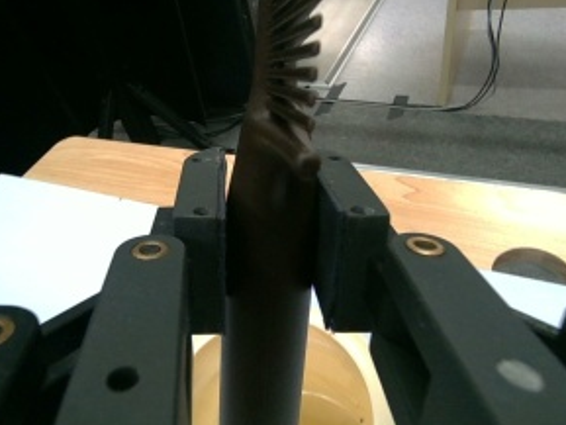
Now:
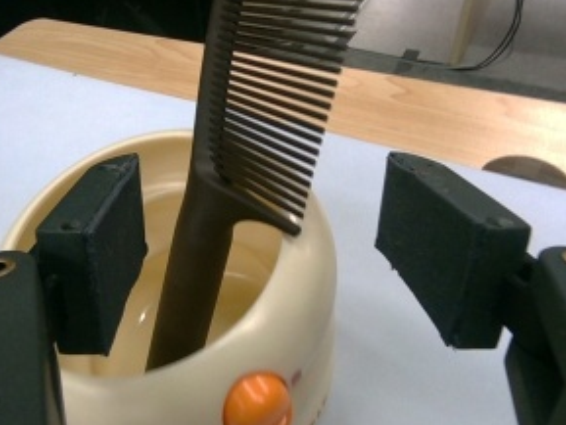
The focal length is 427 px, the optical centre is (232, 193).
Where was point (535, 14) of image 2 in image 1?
[511, 49]
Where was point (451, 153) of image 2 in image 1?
[464, 250]
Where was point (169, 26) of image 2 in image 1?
[171, 100]
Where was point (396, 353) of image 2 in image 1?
out of view
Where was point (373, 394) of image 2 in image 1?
out of view
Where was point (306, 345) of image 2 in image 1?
out of view
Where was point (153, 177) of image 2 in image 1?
hidden
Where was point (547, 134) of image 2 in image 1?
[544, 224]
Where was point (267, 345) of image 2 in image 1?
out of view
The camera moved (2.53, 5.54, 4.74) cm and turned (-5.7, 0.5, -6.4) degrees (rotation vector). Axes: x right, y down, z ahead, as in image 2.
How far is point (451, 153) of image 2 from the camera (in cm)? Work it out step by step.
Same point in image 1: (464, 250)
Lens distortion: small
Without the rotation = (464, 250) rotated by (5.7, -0.5, 6.4) degrees = (451, 232)
Shift in y = 232 − 153 = 79 px
Pixels from centre = 232 − 193 = 39 px
Depth = (focal length × move down − pixels from centre × move ahead) / shift = (427 × 5.54 − 39 × 4.74) / 79 = (2365.58 − 184.86) / 79 = 2180.72 / 79 = 27.6 cm
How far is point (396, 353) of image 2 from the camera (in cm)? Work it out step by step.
Same point in image 1: out of view, so can't triangulate
Estimated depth ≈ 18.2 cm
